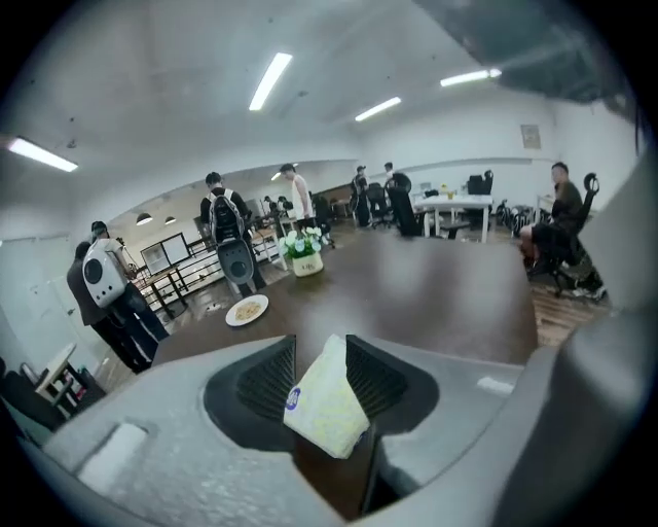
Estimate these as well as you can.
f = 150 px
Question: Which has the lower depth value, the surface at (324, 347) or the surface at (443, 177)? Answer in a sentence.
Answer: The surface at (324, 347) is closer.

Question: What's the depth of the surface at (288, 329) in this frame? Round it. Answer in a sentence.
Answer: That's 38 cm.

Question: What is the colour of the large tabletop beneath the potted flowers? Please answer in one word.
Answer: Brown

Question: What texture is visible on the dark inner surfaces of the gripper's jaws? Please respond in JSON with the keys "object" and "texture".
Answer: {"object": "gripper jaws", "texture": "ridged"}

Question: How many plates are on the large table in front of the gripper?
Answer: There is one plate on the table.

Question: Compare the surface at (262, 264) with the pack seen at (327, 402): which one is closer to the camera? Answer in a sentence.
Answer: Pretty sure it's the pack seen at (327, 402).

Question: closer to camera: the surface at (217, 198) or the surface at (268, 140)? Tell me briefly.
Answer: the surface at (217, 198)

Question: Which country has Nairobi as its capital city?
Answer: Kenya

